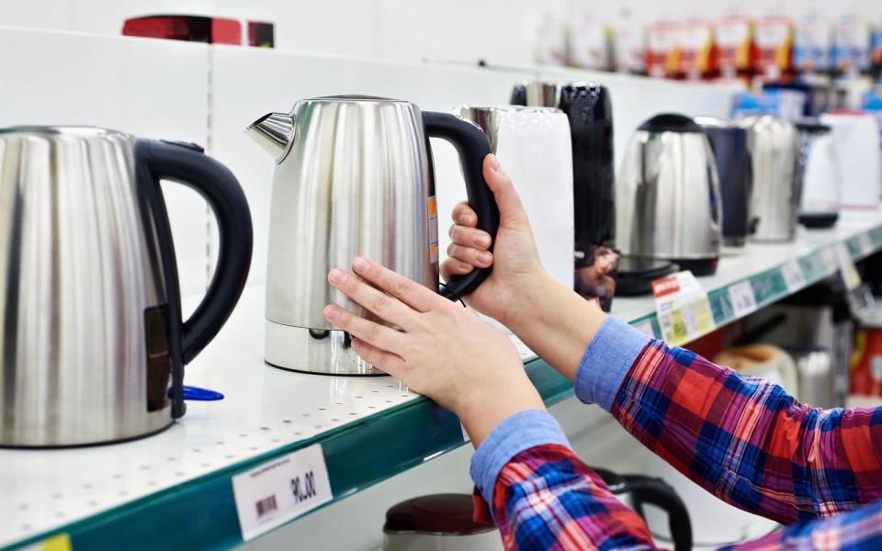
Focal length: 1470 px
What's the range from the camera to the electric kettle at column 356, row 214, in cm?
Depth: 129.6 centimeters.
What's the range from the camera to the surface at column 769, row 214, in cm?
Depth: 261.0 centimeters.
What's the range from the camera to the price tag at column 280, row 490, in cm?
Depth: 112.2 centimeters.
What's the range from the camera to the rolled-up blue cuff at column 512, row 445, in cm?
Depth: 121.0 centimeters.
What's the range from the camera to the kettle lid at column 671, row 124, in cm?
Depth: 214.6 centimeters.
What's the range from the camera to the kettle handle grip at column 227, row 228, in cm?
Depth: 120.0 centimeters.
